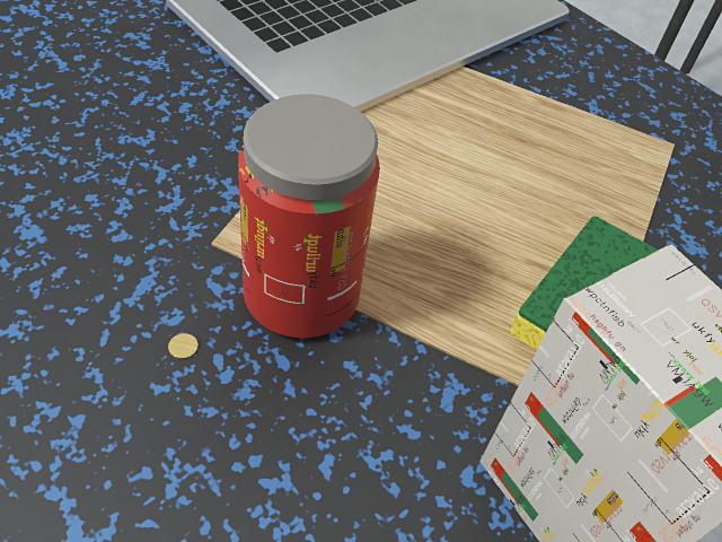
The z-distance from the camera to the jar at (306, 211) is 38 cm.
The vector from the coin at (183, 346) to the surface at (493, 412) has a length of 20 cm.
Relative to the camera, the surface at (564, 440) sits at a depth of 35 cm.
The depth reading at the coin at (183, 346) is 47 cm.
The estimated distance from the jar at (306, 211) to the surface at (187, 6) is 39 cm.
